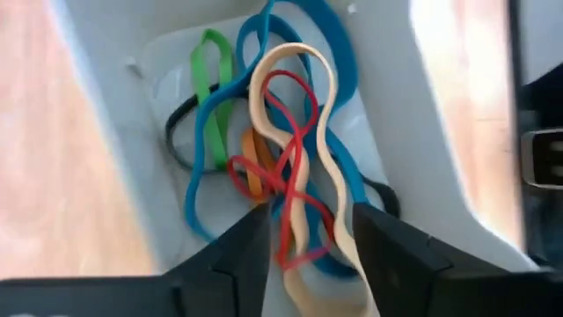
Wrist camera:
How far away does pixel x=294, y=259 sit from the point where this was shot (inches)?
5.8
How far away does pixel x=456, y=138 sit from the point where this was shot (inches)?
8.2
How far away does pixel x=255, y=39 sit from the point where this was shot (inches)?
6.3
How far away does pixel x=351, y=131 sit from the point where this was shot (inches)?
7.1
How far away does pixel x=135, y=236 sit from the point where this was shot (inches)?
5.8
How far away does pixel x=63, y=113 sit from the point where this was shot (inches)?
5.5
